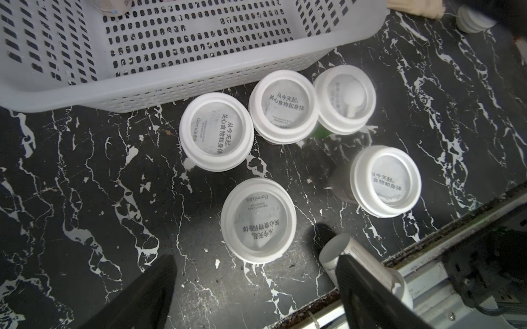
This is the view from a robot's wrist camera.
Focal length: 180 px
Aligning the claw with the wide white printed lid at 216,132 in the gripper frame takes 3.9 cm to the left and 3.1 cm up.
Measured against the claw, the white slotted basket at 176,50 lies left.
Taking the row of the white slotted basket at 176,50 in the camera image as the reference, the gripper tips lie below it.
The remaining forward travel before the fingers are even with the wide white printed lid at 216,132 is 10.8 cm.
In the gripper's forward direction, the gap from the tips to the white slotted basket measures 22.6 cm.
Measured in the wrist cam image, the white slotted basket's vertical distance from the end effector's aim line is 10.0 cm up.
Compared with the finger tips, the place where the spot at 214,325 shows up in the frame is lower.
